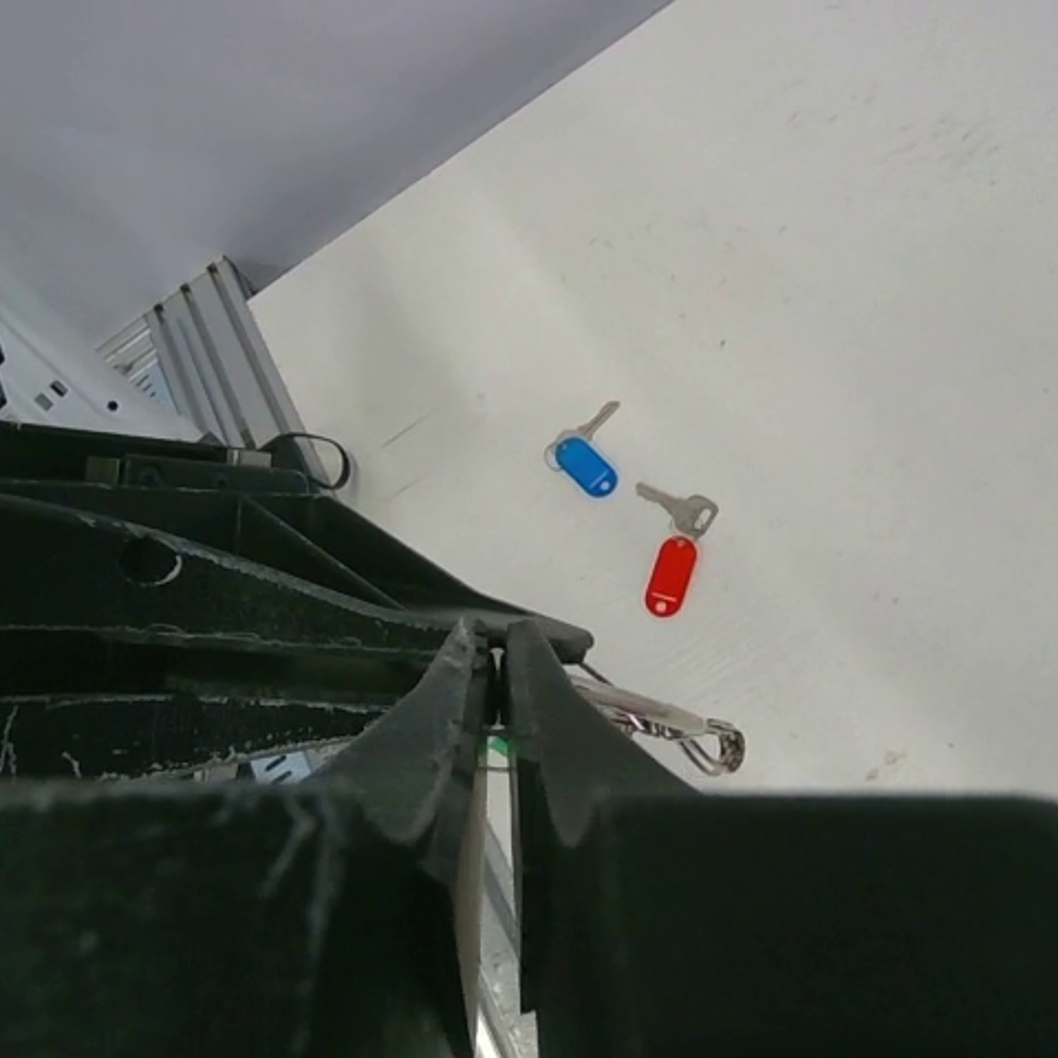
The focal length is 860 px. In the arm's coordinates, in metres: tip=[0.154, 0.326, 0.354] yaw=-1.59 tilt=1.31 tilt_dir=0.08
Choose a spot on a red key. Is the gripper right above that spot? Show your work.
Red key: at (677, 556)
Spot straight below the gripper: (724, 815)
Offset right in the image: about -0.012 m
Offset up in the image: about 0.144 m
Image right, in the arm's axes = (cos(yaw), sin(yaw)) = (cos(-1.59), sin(-1.59)) = (-0.019, -1.000)
Image up, in the arm's axes = (-sin(yaw), cos(yaw)) = (1.000, -0.019)
Move = offset right * image right + offset up * image up = -0.012 * (-0.019, -1.000) + 0.144 * (1.000, -0.019) = (0.144, 0.009) m
New position = tip + move = (0.154, 0.326) + (0.144, 0.009) = (0.298, 0.335) m
Length of the move = sqrt(0.144^2 + 0.009^2) = 0.144 m
Lined up (within 0.02 m)? 0.144 >= 0.02, so no
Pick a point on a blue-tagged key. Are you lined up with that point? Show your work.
Blue-tagged key: at (576, 457)
Spot straight below the gripper: (724, 815)
Offset right in the image: about -0.070 m
Offset up in the image: about 0.220 m
Image right, in the arm's axes = (cos(yaw), sin(yaw)) = (cos(-1.59), sin(-1.59)) = (-0.019, -1.000)
Image up, in the arm's axes = (-sin(yaw), cos(yaw)) = (1.000, -0.019)
Move = offset right * image right + offset up * image up = -0.070 * (-0.019, -1.000) + 0.220 * (1.000, -0.019) = (0.221, 0.066) m
New position = tip + move = (0.154, 0.326) + (0.221, 0.066) = (0.375, 0.392) m
Length of the move = sqrt(0.221^2 + 0.066^2) = 0.231 m
Lined up (within 0.02 m)? 0.231 >= 0.02, so no
